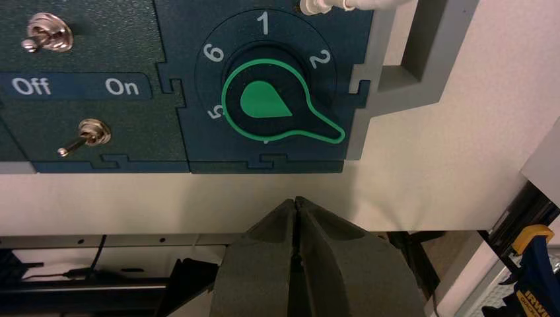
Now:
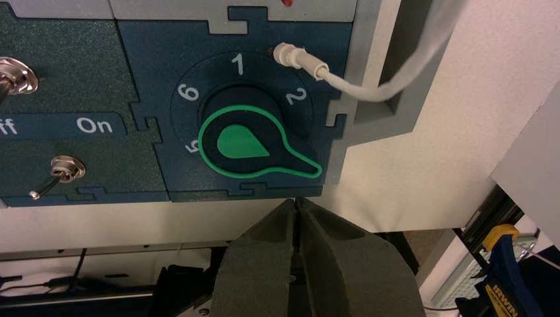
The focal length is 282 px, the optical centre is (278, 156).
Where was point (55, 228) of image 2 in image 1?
[77, 211]
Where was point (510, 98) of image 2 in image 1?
[543, 85]
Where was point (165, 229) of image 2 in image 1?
[183, 216]
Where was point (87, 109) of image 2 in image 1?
[116, 70]
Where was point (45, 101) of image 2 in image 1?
[77, 60]
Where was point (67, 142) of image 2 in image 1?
[96, 104]
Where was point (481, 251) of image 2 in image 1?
[511, 255]
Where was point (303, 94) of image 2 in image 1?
[327, 57]
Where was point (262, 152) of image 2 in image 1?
[285, 111]
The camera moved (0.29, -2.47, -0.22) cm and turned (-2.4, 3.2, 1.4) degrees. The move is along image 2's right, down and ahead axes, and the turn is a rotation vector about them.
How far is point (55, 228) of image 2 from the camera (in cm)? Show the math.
Same point in image 1: (77, 211)
Lens distortion: small
Corrected for the turn = (77, 211) rotated by (2.4, -3.2, -1.4) degrees = (55, 206)
Parallax in y = 206 − 228 = -22 px
Pixels from centre = 206 − 156 = 50 px
Depth = (focal length × move down − pixels from centre × move ahead) / parallax = (282 × (-2.47) − 50 × (-0.22)) / (-22) = (-696.54 − (-11)) / (-22) = -685.54 / (-22) = 31.2 cm
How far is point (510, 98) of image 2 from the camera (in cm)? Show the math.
Same point in image 1: (543, 85)
Lens distortion: small
Corrected for the turn = (543, 85) rotated by (2.4, -3.2, -1.4) degrees = (516, 70)
Parallax in y = 70 − 98 = -28 px
Pixels from centre = 70 − 156 = -86 px
Depth = (focal length × move down − pixels from centre × move ahead) / parallax = (282 × (-2.47) − (-86) × (-0.22)) / (-28) = (-696.54 − 18.92) / (-28) = -715.46 / (-28) = 25.6 cm
